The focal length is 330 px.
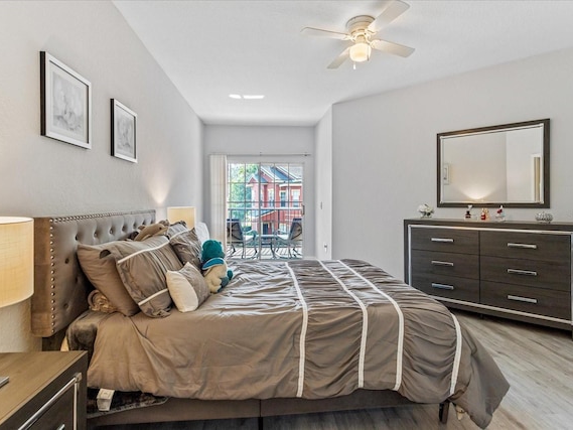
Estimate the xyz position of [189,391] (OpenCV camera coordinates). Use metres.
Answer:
(-0.44, 0.81, 1.51)

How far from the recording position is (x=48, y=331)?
1444 millimetres

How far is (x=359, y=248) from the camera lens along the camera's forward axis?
4.62m

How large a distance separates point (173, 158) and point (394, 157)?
2765mm

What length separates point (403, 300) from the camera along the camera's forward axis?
5.91 feet

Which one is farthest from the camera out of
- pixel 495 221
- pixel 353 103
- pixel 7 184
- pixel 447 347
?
pixel 353 103

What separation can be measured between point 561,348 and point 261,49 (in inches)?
141

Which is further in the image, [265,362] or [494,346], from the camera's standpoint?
[494,346]

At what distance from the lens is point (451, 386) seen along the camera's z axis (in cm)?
162

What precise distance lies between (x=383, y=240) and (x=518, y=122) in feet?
6.41

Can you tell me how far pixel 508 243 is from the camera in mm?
3103

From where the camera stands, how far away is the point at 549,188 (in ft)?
10.6

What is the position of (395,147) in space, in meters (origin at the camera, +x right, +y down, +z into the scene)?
(1.41, -0.87, 4.28)

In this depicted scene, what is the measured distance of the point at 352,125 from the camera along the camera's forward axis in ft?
15.2

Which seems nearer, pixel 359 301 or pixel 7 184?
pixel 7 184

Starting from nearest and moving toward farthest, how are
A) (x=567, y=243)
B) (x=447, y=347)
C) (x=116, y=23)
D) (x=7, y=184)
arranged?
(x=7, y=184), (x=447, y=347), (x=116, y=23), (x=567, y=243)

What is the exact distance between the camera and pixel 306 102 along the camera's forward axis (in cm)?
466

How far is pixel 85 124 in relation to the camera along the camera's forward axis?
1.93m

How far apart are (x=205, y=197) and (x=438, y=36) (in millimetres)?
4305

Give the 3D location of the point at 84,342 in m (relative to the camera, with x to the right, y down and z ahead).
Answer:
(-0.94, 0.59, 1.52)

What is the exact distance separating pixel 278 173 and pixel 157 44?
3463mm

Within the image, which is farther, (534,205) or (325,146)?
(325,146)

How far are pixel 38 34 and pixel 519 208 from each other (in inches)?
161
